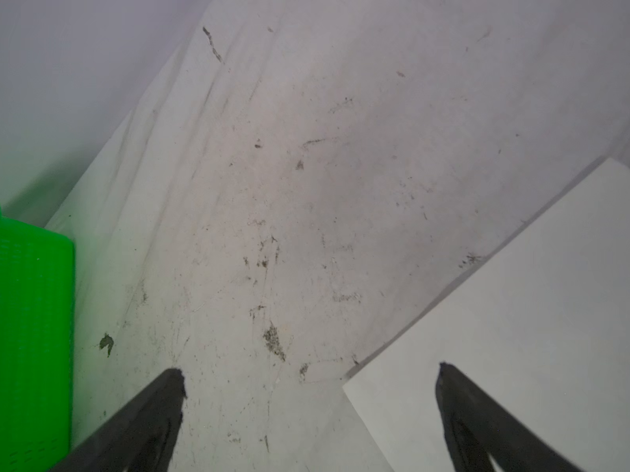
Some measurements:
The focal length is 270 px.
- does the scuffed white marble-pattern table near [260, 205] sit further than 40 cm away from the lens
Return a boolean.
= false
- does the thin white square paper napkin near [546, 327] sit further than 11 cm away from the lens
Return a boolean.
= true
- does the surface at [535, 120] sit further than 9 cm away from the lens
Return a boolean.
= true
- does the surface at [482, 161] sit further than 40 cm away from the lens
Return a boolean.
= false
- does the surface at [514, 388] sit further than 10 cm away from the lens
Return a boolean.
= true
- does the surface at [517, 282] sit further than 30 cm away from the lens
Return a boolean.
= false
